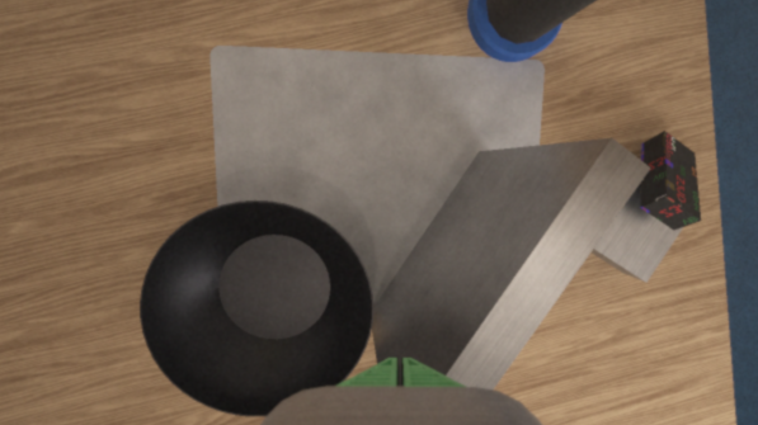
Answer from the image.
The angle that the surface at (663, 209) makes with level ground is 55°.
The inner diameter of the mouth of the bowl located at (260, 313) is 7 in.
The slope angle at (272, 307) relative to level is 0°.
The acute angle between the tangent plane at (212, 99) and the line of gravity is 88°.
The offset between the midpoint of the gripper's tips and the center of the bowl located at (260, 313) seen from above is 4 in.
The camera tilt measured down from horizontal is 81°.
